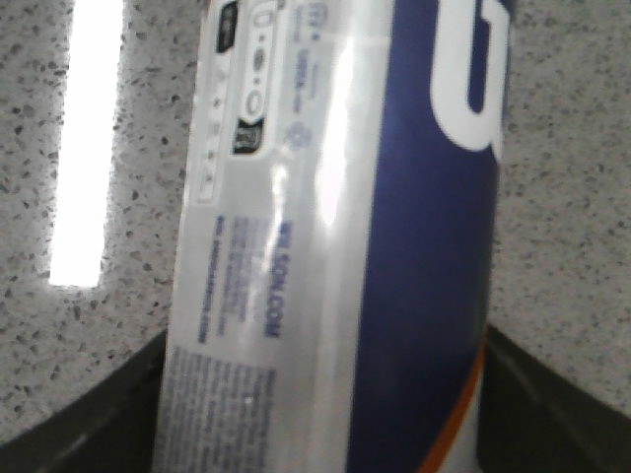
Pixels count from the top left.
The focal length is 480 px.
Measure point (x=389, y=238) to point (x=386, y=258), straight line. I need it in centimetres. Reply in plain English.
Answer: 0.3 cm or so.
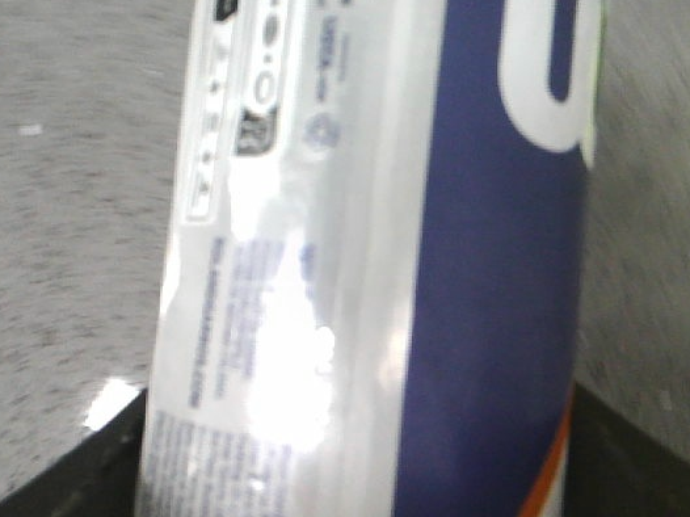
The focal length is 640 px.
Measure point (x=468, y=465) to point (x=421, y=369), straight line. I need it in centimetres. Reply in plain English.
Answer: 1.3 cm or so.
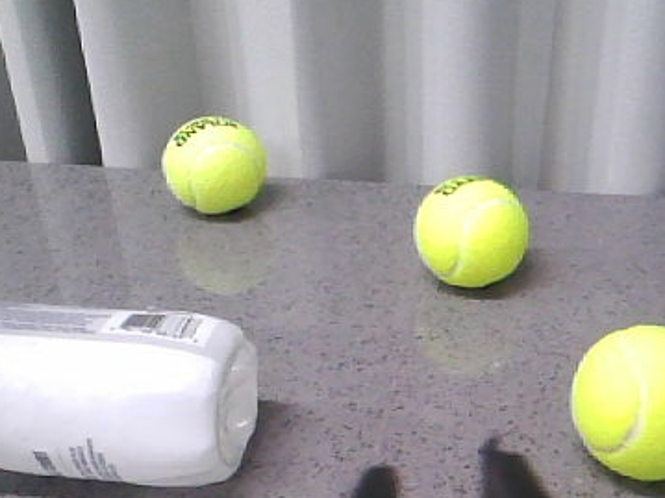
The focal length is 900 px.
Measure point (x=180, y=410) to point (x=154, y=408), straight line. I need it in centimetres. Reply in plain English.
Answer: 1.0 cm or so.
